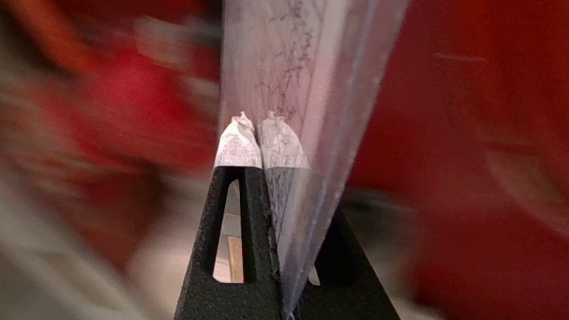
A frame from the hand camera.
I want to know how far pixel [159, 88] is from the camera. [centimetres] ~30.7 cm
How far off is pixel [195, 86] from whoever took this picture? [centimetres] ~31.1 cm
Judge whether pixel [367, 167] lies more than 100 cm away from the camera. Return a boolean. false
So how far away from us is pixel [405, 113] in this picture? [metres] ~0.391 m
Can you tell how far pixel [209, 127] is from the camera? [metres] ~0.323 m
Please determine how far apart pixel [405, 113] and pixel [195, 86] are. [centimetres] ~17.3 cm
